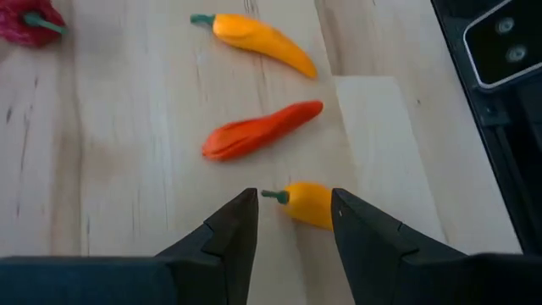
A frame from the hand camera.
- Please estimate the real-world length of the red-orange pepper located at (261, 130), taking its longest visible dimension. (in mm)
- 59 millimeters.
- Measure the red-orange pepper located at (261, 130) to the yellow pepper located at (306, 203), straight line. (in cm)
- 3.7 centimeters.
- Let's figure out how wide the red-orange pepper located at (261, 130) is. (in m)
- 0.013 meters.
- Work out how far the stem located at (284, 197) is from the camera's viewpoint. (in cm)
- 12.0 centimeters.
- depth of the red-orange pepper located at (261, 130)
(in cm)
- 12.1 centimeters.
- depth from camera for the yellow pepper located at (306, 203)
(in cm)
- 11.9 centimeters.
